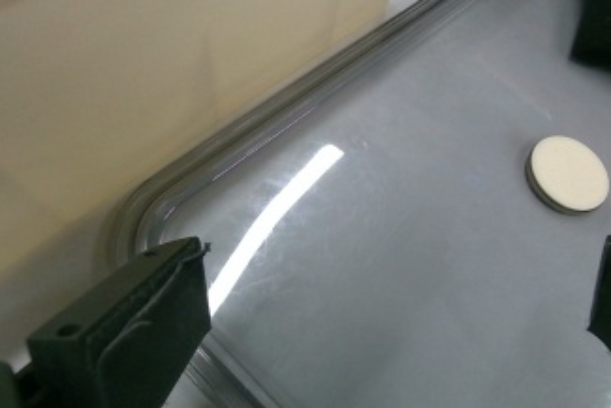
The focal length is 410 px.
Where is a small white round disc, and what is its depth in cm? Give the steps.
Pixel: (568, 173)
Edges: (536, 145), (596, 205)
Span in the image = √((596 - 536)² + (205 - 145)²) = 85 px
Actual span ≈ 3.4 cm
Distance = focal length × actual span / span in the image = 410 × 3.4 / 85 = 16.4 cm
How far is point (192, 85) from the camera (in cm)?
12.0
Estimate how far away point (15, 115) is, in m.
0.084
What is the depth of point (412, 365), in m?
0.131
